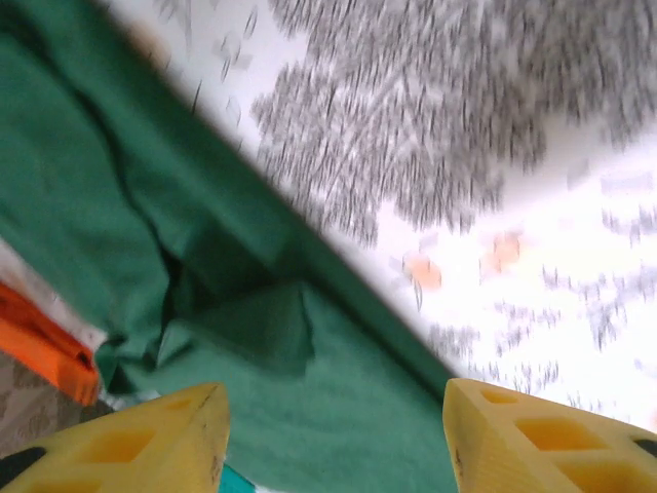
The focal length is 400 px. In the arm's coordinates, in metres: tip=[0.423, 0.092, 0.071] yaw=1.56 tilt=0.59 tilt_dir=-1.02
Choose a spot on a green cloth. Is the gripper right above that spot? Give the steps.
Green cloth: pixel (133, 210)
Where the gripper would land: (418, 254)
Gap right in the image ≈ -0.113 m
Gap up in the image ≈ -0.008 m, ignoring height (the point only appears above the landing spot because of the viewpoint)
Image right, in the arm's axes = (cos(yaw), sin(yaw)) = (cos(1.56), sin(1.56)) = (0.011, 1.000)
Image up, in the arm's axes = (-sin(yaw), cos(yaw)) = (-1.000, 0.011)
Move = gap right × image right + gap up × image up = -0.113 × (0.011, 1.000) + (-0.008) × (-1.000, 0.011) = (0.007, -0.113) m
Target = tip + move = (0.423, 0.092) + (0.007, -0.113) = (0.430, -0.021) m
Distance to move = √(0.007² + (-0.113)²) = 0.113 m
Lined up (within 0.02 m)? 0.113 ≥ 0.02, so no
